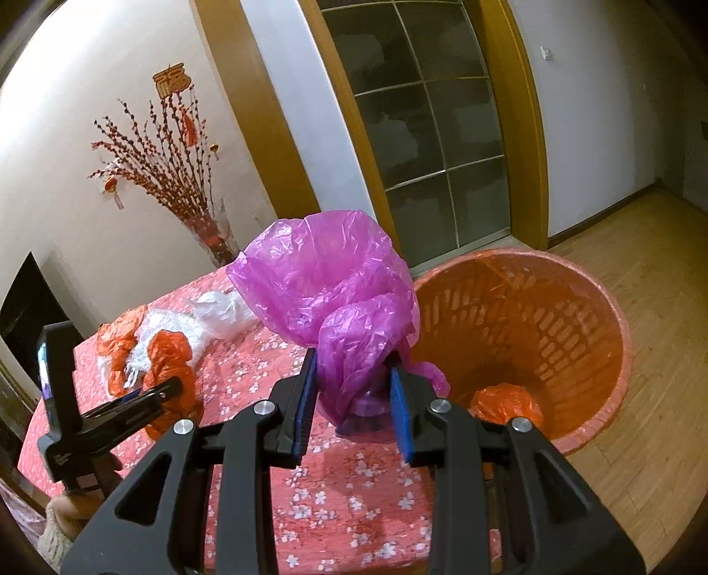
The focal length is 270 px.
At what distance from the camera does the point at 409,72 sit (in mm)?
1005

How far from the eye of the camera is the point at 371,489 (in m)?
0.15

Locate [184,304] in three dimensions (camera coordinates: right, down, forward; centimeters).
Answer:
(-35.5, 3.4, 49.8)

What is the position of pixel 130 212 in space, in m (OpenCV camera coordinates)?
(-0.914, -0.310, 0.812)

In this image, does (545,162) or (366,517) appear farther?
(545,162)

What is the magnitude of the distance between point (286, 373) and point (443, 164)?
1387 millimetres

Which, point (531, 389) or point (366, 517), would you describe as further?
point (531, 389)

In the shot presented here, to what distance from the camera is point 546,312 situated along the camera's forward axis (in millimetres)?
319

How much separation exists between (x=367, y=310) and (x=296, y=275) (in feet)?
0.12

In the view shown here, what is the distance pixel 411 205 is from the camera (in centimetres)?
138.6

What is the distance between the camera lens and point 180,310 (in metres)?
0.48

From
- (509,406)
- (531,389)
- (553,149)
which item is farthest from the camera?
(553,149)

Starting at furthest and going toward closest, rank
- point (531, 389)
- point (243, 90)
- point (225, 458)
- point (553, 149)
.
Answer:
point (553, 149), point (243, 90), point (531, 389), point (225, 458)

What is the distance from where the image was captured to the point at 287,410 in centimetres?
7.7

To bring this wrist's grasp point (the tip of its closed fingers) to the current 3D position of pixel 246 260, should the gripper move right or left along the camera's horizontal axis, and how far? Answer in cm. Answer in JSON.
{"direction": "left", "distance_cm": 5.1}

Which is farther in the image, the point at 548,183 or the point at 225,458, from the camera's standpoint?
the point at 548,183

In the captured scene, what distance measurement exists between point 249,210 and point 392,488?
0.99m

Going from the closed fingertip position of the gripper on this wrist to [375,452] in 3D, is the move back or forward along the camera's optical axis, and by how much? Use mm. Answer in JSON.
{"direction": "forward", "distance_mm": 45}

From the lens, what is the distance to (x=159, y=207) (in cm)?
84.9

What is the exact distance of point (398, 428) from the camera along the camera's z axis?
0.08 m

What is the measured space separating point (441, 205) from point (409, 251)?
12.91 inches

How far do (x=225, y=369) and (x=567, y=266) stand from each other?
0.44m

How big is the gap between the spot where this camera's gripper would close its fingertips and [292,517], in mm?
137

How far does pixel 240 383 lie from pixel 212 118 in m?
0.91

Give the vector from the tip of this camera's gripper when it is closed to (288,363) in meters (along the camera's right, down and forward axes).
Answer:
(-0.070, 0.043, 0.149)

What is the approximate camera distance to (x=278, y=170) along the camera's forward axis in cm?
88.3

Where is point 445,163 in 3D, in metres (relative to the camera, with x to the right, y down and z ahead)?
(0.495, -0.665, 1.299)
